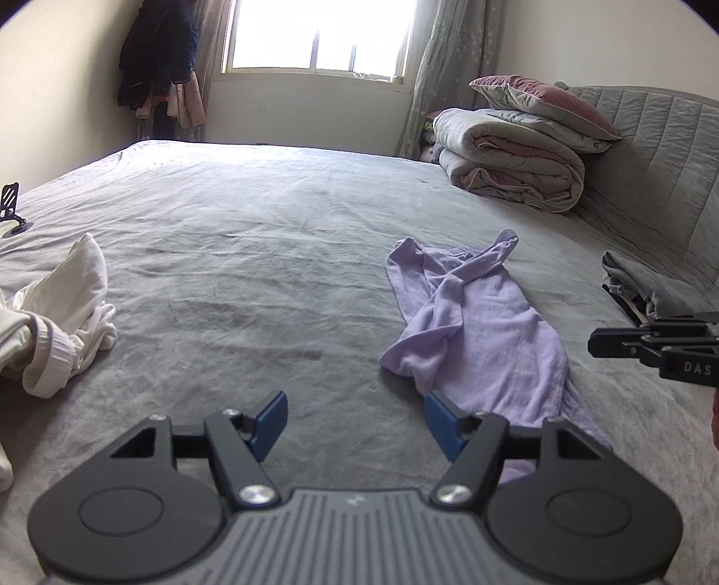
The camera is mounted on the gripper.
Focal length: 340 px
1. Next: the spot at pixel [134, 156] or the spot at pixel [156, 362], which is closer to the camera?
the spot at pixel [156, 362]
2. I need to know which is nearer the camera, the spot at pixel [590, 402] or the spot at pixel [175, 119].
the spot at pixel [590, 402]
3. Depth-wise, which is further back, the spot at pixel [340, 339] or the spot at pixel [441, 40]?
the spot at pixel [441, 40]
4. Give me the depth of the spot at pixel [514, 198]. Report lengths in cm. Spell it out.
ninety-nine centimetres
